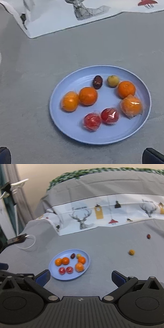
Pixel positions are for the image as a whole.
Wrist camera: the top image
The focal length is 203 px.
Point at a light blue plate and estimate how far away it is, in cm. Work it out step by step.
Location: (62, 128)
Opposite edges: (49, 105), (151, 105)
Apparent span = 151 − 49 = 102 px
Actual span ≈ 19.9 cm
Depth = focal length × actual span ÷ apparent span = 203 × 19.9 ÷ 102 = 39.6 cm
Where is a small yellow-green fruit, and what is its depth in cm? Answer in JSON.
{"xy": [112, 80], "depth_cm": 42.5}
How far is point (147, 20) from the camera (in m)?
0.593
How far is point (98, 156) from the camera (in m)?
0.341
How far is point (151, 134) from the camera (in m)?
0.352
